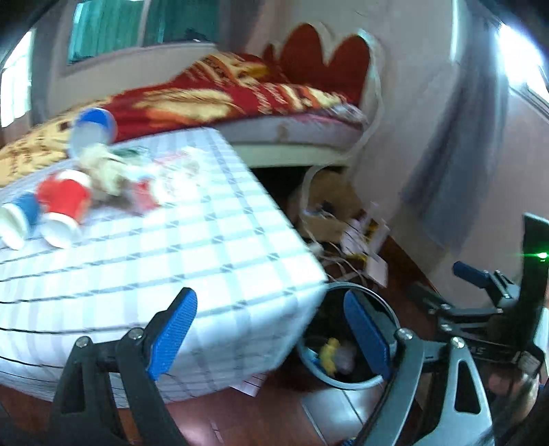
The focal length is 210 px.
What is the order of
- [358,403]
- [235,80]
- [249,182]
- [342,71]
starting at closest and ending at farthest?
[249,182] → [358,403] → [342,71] → [235,80]

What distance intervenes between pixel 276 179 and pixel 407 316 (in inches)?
37.76

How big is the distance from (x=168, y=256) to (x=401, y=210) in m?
0.939

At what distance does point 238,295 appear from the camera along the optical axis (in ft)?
0.553

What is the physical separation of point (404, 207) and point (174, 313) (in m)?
0.966

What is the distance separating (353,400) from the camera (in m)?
0.426

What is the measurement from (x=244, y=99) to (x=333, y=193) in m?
0.651

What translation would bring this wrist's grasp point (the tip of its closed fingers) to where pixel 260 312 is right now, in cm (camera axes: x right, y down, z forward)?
(-0.7, 3.1, 3.8)

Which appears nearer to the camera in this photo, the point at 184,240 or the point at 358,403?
the point at 184,240

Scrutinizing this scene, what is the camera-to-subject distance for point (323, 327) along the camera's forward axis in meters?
0.548

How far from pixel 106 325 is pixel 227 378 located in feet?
0.688

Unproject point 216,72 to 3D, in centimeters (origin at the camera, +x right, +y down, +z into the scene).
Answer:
(-35.8, -110.7, 109.5)

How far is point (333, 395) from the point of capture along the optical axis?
1.443ft

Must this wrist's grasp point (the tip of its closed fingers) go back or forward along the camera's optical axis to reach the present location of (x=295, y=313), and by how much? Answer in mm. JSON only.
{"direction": "forward", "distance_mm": 63}

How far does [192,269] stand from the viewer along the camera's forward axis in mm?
182

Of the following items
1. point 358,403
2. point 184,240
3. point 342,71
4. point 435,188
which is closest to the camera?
point 184,240

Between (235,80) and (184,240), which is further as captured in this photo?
(235,80)

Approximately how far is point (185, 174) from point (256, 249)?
140mm

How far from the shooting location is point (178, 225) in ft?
0.730

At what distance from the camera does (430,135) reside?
57.4 cm

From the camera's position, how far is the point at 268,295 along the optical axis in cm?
17.4

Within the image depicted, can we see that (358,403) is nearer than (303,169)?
Yes

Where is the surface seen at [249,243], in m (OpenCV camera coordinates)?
(-0.019, 0.010, 0.215)

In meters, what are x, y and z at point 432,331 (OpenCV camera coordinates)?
(0.670, 0.399, 0.595)

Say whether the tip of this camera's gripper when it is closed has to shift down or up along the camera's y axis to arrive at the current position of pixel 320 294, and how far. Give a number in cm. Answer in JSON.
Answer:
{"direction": "down", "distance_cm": 2.5}

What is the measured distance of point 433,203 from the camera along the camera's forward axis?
0.513 m

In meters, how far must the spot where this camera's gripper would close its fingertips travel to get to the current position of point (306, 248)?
0.098
